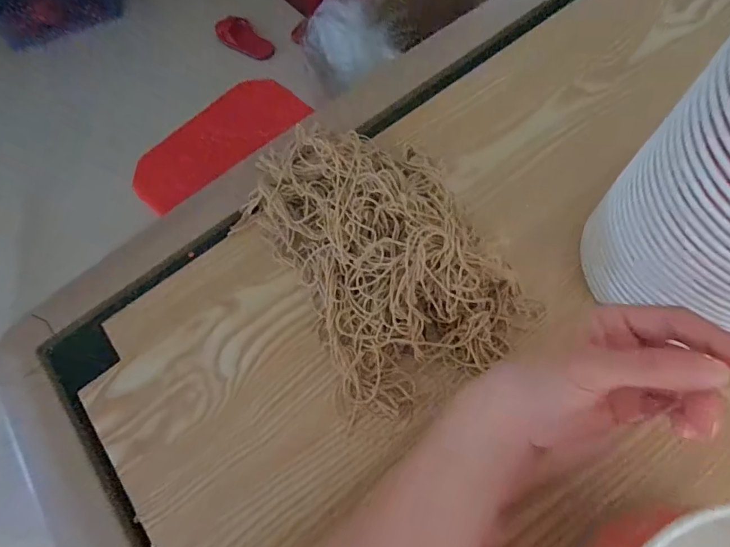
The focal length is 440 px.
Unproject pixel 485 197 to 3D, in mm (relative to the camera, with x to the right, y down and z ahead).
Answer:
(114, -72, 415)

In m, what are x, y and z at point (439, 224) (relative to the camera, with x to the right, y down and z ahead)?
(0.059, -0.039, 0.347)

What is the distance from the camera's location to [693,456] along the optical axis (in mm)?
319

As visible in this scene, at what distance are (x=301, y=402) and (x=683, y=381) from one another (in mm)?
264

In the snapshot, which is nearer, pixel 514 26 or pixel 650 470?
pixel 650 470

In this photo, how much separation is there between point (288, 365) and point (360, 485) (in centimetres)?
10.9

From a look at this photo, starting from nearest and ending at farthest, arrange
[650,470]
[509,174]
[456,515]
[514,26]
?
[456,515] < [650,470] < [509,174] < [514,26]

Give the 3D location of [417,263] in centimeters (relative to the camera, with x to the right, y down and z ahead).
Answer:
(4.0, -0.7, 33.0)

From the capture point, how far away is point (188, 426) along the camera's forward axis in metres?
0.36

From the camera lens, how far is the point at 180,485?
351mm

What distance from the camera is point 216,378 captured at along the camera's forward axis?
0.37 m

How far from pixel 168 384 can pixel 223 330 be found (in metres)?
0.06

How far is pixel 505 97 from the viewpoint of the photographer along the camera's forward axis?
45.6 centimetres

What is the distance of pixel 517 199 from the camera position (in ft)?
1.36

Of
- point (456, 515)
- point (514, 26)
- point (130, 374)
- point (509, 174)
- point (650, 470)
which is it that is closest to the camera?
point (456, 515)

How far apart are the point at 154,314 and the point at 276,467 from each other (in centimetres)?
17.0

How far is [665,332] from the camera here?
219mm

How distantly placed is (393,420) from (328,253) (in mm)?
141

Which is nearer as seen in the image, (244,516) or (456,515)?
(456,515)

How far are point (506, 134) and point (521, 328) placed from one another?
205 millimetres

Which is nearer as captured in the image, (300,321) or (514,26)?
(300,321)

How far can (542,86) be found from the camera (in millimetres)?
457

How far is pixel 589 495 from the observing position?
320mm
